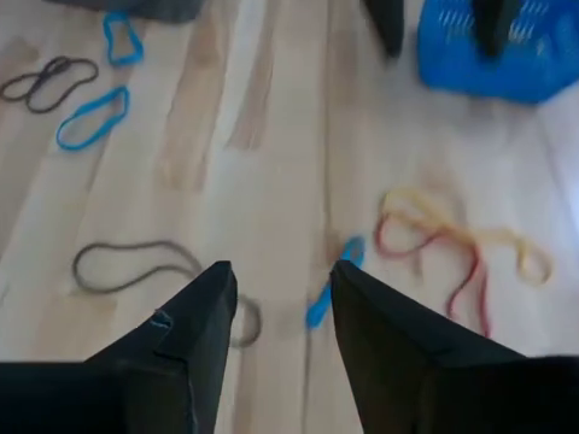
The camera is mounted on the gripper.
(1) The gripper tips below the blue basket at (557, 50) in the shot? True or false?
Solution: true
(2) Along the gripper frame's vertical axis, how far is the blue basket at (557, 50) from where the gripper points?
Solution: up 73 mm
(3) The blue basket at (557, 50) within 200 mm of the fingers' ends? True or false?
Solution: false
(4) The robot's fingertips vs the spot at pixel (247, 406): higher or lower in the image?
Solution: higher
